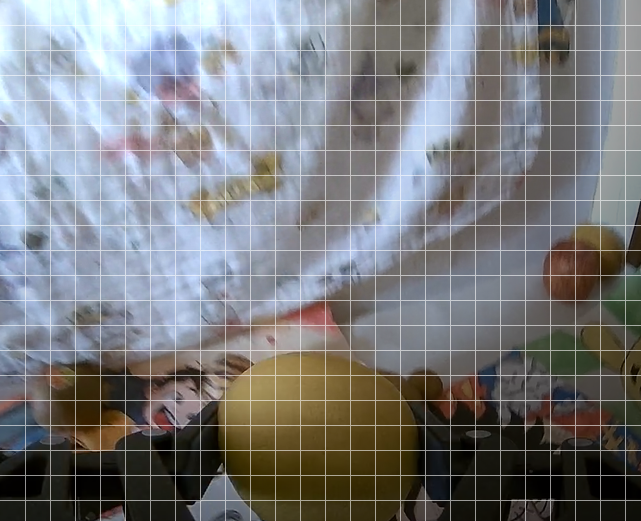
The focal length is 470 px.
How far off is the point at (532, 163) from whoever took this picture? about 0.405 metres
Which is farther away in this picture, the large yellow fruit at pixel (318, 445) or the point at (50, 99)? the point at (50, 99)
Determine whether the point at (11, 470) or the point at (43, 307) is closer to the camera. the point at (11, 470)
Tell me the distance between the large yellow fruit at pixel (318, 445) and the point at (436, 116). about 0.304 metres
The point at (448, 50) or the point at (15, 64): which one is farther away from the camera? the point at (448, 50)
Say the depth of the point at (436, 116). about 0.347 metres
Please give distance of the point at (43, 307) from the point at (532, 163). about 0.436 metres
